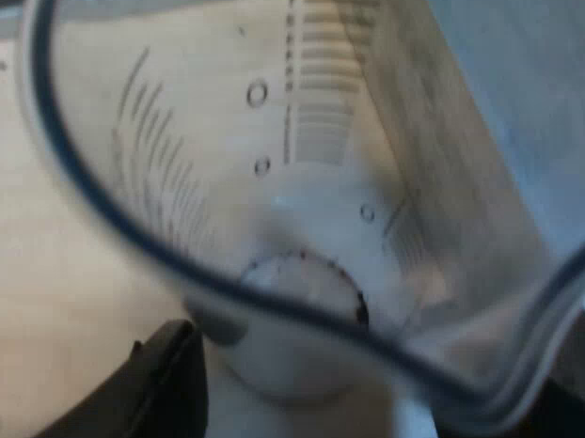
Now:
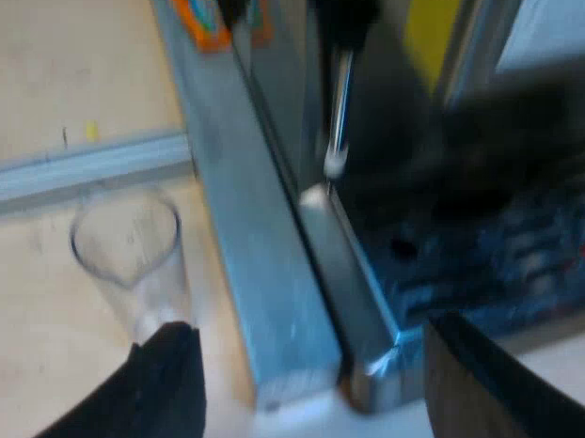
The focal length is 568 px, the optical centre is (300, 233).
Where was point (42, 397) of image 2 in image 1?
out of view
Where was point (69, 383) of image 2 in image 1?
out of view
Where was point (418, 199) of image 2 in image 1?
out of view
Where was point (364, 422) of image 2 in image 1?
out of view
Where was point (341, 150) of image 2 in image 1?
out of view
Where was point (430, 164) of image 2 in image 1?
out of view
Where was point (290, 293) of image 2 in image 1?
out of view
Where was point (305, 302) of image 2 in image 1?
out of view
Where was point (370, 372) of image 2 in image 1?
out of view
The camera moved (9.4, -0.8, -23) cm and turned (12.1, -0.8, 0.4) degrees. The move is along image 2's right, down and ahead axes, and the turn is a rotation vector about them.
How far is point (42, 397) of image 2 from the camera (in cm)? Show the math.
In image 1: out of view, so can't triangulate
Estimated depth ~ 34.6 cm
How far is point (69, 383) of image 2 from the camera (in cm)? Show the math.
In image 1: out of view, so can't triangulate
Estimated depth ~ 35.1 cm
